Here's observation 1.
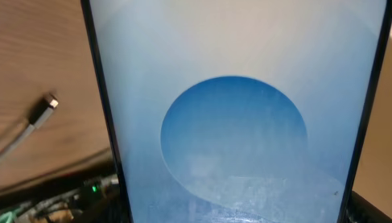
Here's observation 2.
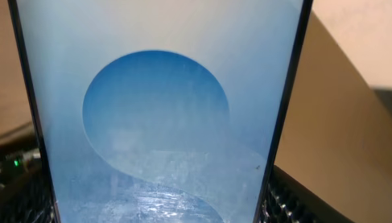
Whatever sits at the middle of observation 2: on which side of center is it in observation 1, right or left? right
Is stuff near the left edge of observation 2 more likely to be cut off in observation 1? no
